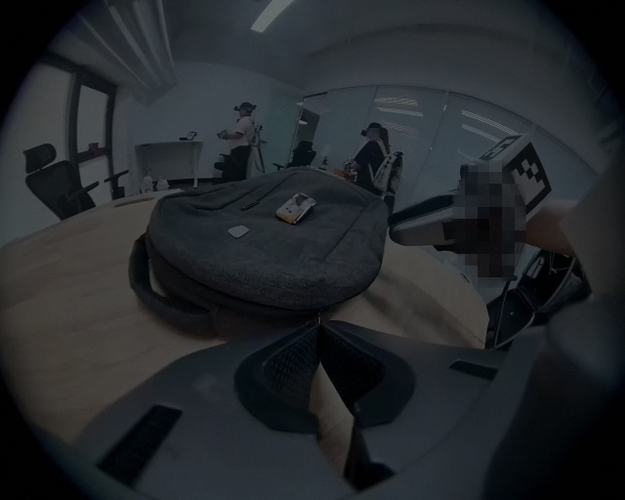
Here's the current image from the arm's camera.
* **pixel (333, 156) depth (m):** 2.3
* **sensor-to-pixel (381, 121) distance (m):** 1.6
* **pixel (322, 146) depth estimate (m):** 2.4
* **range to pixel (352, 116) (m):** 1.9
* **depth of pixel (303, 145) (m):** 2.1
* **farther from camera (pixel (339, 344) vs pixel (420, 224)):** pixel (420, 224)
